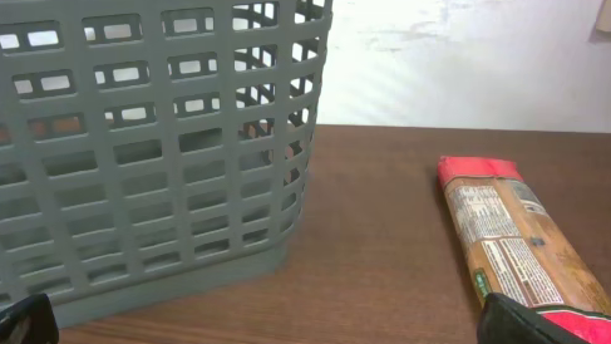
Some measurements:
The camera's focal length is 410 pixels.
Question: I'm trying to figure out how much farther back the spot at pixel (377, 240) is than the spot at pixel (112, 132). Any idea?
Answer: 0.179 metres.

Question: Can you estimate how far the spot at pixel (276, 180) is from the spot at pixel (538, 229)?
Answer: 0.235 metres.

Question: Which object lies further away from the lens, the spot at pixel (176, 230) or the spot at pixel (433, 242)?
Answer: The spot at pixel (433, 242).

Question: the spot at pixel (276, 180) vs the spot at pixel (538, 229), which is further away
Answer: The spot at pixel (538, 229).

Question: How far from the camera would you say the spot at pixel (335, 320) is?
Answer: 0.306 metres.

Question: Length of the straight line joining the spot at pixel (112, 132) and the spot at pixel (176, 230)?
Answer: 0.088 metres.

